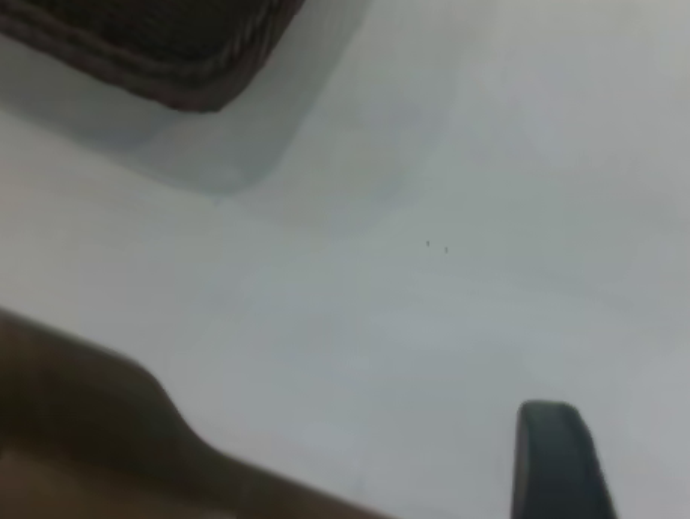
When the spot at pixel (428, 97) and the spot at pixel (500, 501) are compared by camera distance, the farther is the spot at pixel (428, 97).
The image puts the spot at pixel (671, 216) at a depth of 45.2 centimetres.
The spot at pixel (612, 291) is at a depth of 43.9 centimetres.
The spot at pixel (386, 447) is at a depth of 41.3 centimetres.
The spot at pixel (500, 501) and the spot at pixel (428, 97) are 20.3 centimetres apart.
